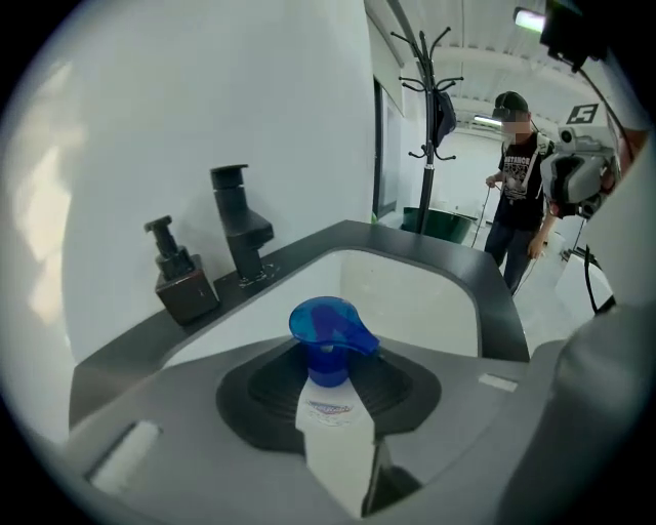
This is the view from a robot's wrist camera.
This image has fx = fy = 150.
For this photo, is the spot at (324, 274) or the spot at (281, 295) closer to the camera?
the spot at (281, 295)
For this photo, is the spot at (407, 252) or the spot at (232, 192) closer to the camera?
the spot at (232, 192)
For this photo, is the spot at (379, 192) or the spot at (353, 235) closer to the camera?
the spot at (353, 235)
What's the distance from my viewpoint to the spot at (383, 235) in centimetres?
approximately 43 centimeters
